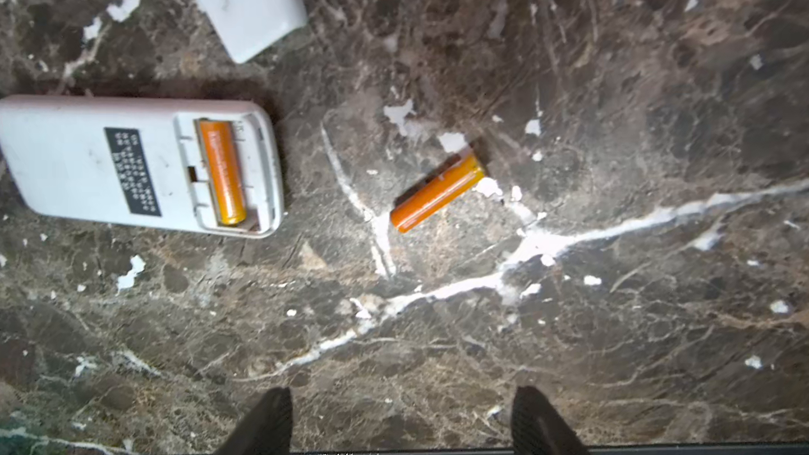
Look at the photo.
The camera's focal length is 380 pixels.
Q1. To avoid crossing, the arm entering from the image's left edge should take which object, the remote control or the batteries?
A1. the remote control

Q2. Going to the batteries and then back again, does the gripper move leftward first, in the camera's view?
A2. yes

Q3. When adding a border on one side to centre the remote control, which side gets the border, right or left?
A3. left

